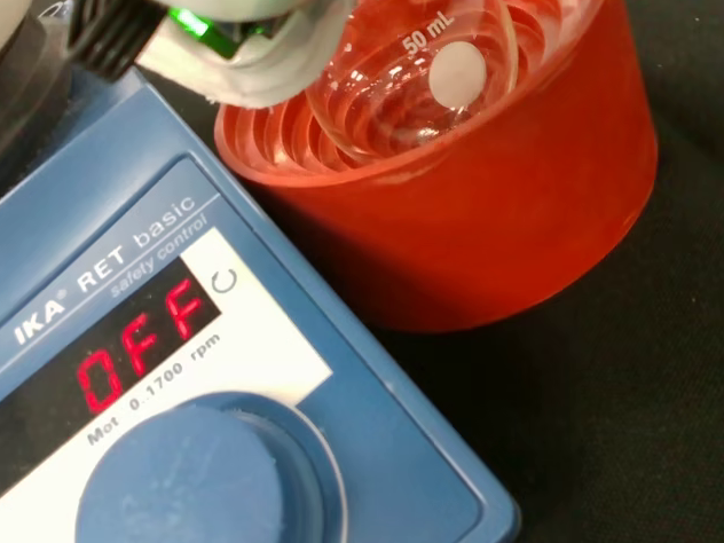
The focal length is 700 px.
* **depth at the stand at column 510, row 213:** 5.3 inches.
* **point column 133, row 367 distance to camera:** 4.8 inches.
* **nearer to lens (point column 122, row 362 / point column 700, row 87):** Point column 122, row 362.
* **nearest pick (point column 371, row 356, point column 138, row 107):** Point column 371, row 356.
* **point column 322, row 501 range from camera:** 4.0 inches.
